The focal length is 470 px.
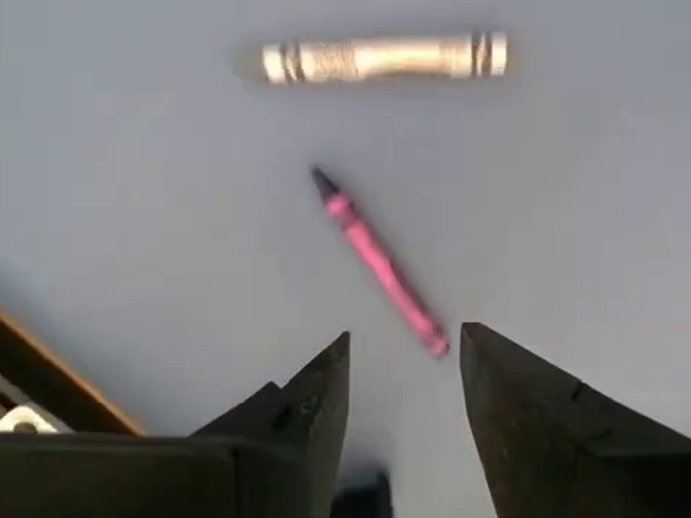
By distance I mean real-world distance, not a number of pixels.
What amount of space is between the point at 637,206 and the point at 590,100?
0.149ft

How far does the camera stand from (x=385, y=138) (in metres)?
0.164

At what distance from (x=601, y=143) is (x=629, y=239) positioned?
0.135ft

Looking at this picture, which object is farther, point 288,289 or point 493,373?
point 288,289

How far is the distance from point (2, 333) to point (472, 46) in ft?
0.702

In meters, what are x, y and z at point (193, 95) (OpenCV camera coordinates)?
(-0.052, -0.056, 0.160)

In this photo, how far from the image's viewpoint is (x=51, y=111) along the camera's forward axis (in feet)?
0.534

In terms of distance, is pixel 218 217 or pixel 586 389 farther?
pixel 218 217

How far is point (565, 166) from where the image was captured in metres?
0.167

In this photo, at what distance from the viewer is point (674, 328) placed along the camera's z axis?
0.193 metres

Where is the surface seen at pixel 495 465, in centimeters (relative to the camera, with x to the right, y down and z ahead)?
(2.7, 3.7, 8.3)

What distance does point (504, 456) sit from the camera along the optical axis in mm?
78

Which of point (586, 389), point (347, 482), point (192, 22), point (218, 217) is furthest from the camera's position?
point (347, 482)

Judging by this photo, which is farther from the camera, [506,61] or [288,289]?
[288,289]

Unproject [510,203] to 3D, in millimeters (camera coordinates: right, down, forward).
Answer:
(61, -21, 173)

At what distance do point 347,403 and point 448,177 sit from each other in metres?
0.103

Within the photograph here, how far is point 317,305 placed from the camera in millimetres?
190

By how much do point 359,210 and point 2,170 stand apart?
132mm

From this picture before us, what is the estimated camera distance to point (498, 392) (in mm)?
80

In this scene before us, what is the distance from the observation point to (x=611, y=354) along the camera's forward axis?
19.8 centimetres

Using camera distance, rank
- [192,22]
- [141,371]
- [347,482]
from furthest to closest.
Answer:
1. [347,482]
2. [141,371]
3. [192,22]

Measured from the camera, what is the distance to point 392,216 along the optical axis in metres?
0.175
